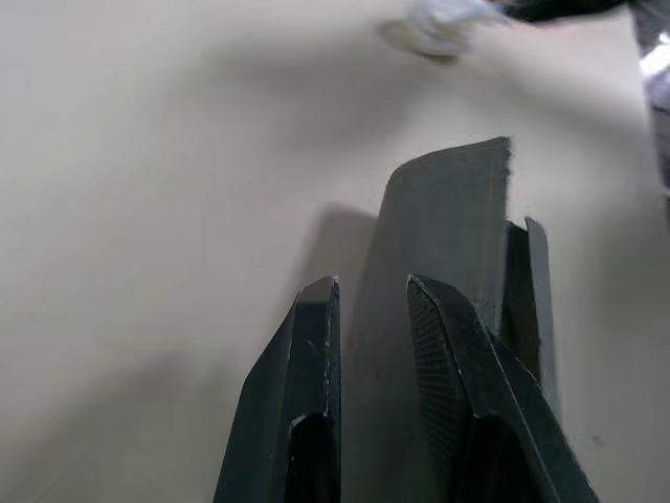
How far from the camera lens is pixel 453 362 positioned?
65 millimetres

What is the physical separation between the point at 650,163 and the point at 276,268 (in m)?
0.27

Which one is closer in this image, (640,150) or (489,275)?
(489,275)

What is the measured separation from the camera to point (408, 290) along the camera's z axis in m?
0.10

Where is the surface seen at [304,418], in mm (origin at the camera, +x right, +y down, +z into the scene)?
(-4, 23, 58)

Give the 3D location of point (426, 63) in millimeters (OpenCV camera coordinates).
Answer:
(59, -122, 265)

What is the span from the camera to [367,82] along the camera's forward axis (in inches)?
9.27

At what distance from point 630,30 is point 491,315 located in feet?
1.49

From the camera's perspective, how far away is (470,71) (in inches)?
10.79

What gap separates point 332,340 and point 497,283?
0.184ft

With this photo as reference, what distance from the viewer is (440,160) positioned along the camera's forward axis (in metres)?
0.15

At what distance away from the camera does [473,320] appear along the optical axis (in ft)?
0.24

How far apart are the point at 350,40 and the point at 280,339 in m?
0.23

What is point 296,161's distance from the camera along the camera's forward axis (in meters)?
0.18

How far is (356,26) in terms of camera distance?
0.26 meters

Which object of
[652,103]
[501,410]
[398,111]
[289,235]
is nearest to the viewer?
[501,410]

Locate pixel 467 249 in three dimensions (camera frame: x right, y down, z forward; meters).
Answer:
(0.038, -0.001, 0.119)

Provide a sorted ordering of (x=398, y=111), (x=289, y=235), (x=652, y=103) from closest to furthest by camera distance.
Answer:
(x=289, y=235), (x=398, y=111), (x=652, y=103)

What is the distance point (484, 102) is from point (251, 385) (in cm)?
25.1

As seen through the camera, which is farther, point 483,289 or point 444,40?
point 444,40

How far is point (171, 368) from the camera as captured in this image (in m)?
0.12

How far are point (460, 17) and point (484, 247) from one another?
0.22m

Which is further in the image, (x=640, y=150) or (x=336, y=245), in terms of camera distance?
(x=640, y=150)
